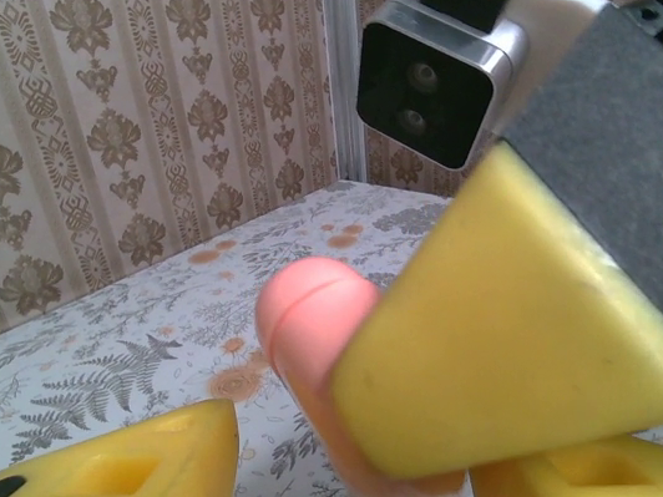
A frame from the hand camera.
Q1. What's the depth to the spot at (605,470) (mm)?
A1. 68 millimetres.

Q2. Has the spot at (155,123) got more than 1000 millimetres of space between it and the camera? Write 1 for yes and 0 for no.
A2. 0

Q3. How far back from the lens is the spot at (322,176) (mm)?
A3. 905 millimetres.

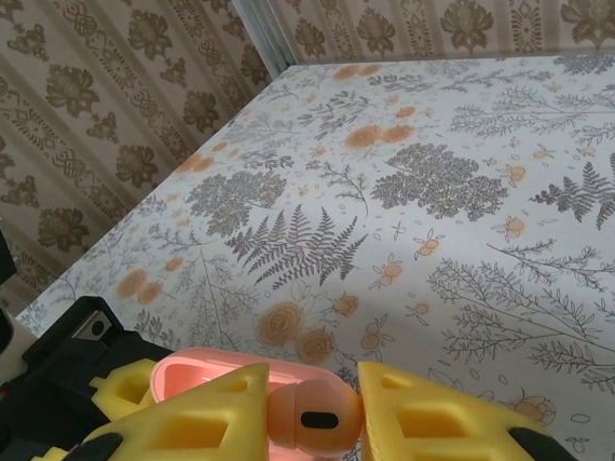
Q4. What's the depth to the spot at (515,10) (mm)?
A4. 461 millimetres.

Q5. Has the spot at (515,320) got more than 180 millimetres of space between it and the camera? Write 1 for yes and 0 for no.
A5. 1

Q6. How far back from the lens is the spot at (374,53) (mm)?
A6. 640 millimetres.

